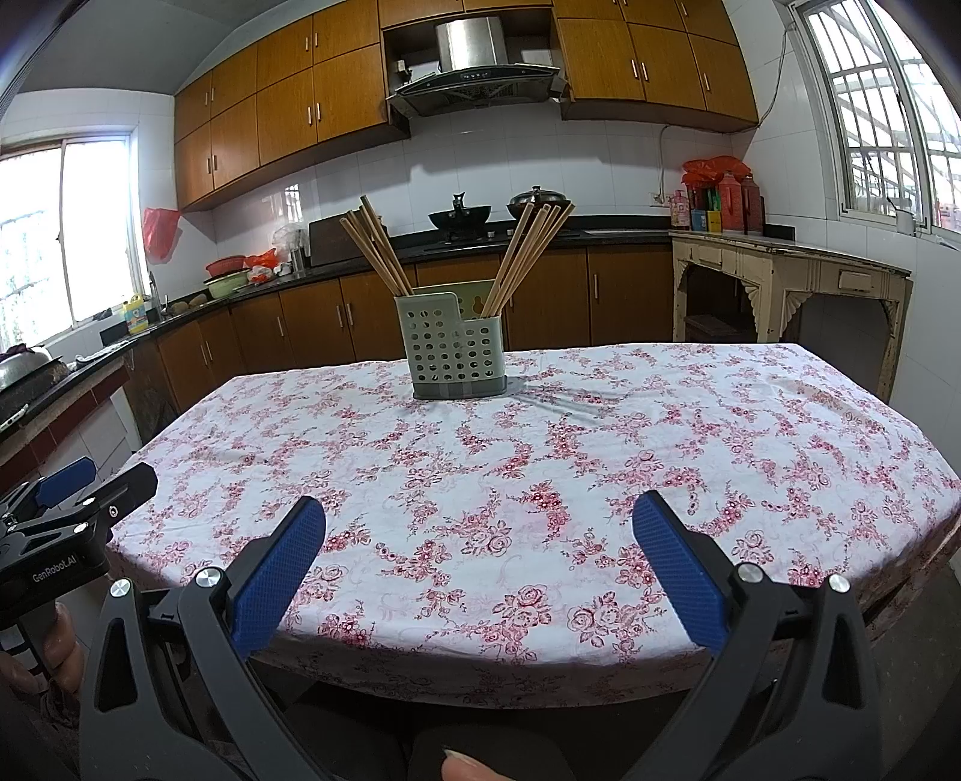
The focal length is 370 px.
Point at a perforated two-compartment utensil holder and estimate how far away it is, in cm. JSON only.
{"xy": [455, 348], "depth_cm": 46.6}
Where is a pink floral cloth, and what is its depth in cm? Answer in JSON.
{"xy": [482, 571], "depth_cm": 24.0}
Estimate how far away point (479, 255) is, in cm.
153.5
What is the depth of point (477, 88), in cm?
139.2
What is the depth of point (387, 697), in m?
0.203
